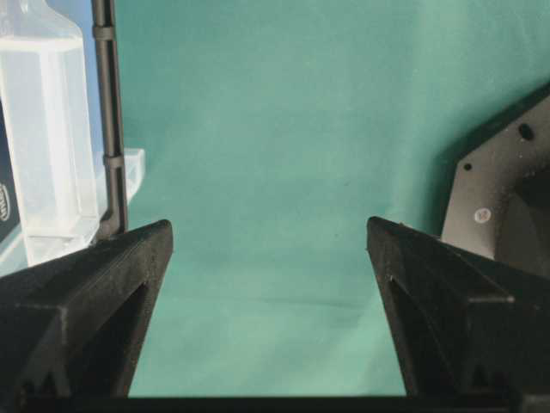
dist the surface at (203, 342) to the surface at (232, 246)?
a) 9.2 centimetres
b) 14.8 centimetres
a
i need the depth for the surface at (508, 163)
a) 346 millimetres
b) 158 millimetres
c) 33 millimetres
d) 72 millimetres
a
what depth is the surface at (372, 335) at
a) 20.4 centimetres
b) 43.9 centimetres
b
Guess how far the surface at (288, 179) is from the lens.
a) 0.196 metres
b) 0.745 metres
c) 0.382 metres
c
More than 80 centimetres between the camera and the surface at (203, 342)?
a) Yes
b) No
b
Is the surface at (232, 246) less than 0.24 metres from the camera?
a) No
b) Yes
a
